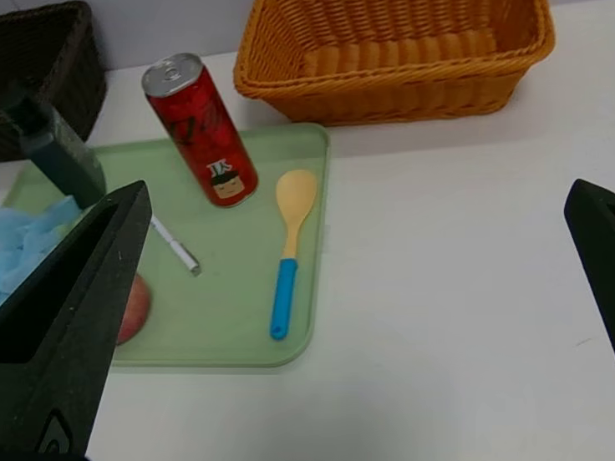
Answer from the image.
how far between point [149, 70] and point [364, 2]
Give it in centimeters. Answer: 27.8
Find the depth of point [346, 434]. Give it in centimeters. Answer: 38.6
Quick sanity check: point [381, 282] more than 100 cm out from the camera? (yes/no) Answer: no
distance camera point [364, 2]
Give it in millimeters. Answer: 603
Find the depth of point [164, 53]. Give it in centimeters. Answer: 72.3
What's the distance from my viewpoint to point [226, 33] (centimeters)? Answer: 68.9
